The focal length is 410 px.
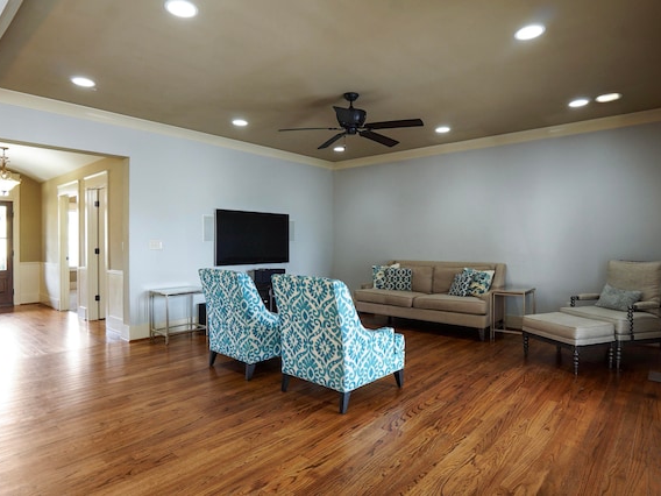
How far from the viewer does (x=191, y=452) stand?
96.9 inches

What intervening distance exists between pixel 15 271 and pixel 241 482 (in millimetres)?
8697

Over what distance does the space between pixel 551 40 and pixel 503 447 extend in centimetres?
290

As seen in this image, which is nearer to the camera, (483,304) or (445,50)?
(445,50)

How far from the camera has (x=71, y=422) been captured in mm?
2892

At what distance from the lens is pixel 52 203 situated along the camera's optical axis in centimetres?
822

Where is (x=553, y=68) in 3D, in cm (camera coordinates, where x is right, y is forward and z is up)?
(194, 357, 157)

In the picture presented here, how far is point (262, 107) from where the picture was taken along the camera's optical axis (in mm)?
4640

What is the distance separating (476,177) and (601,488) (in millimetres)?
4757

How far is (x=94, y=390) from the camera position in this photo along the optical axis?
3.50m

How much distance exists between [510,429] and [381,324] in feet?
11.9

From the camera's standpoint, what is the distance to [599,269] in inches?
202

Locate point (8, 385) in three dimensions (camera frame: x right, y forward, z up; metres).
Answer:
(-2.79, 3.62, -1.19)

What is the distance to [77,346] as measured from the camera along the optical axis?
5.03m

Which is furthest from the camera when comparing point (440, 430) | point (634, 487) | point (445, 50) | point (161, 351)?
point (161, 351)

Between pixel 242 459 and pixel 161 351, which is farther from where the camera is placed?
pixel 161 351

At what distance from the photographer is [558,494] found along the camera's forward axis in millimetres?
2023

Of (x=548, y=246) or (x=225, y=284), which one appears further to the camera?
(x=548, y=246)

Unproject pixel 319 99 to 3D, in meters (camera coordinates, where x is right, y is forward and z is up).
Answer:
(-0.11, 4.35, 1.57)

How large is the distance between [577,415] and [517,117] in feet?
11.5

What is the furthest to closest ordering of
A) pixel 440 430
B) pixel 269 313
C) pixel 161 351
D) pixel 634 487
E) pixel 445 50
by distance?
pixel 161 351 → pixel 269 313 → pixel 445 50 → pixel 440 430 → pixel 634 487

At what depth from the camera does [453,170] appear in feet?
21.0

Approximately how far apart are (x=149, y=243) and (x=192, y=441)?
11.1 feet
